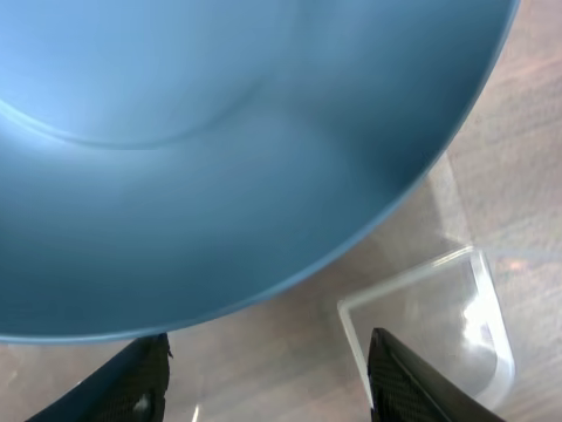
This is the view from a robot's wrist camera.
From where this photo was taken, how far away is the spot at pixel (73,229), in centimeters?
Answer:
Around 9.9 cm.
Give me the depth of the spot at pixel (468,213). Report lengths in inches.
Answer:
6.9 in or so.
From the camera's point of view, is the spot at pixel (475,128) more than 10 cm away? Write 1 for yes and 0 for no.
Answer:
1
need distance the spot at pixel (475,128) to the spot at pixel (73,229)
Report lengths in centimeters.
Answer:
Roughly 16.6 cm in a straight line.
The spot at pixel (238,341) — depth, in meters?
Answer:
Approximately 0.159 m.
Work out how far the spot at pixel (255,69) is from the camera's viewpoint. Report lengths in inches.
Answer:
I'd estimate 5.3 in.
